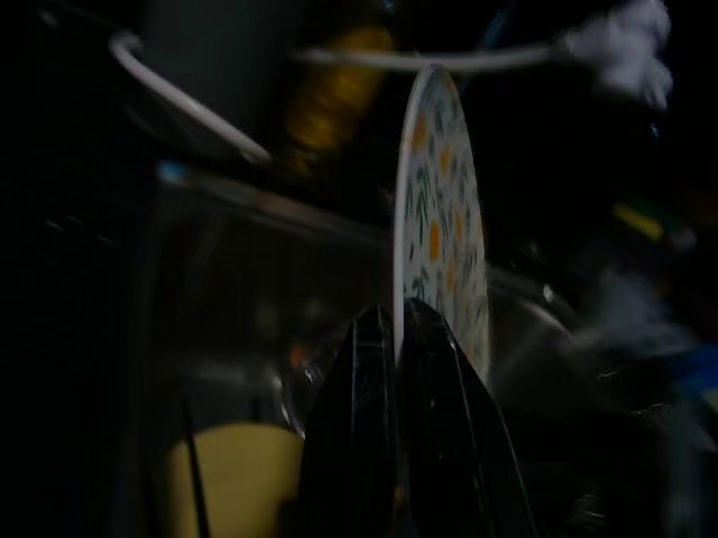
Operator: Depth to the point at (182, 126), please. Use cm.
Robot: Its depth is about 35.8 centimeters.
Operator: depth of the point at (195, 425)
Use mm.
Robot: It's about 383 millimeters away.
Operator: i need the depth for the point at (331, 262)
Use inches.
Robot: It's 17.9 inches away.
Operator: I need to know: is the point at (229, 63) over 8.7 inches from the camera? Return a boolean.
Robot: True
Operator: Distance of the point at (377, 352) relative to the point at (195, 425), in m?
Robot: That's roughly 0.351 meters.
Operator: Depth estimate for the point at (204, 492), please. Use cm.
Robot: Looks like 32.3 centimeters.
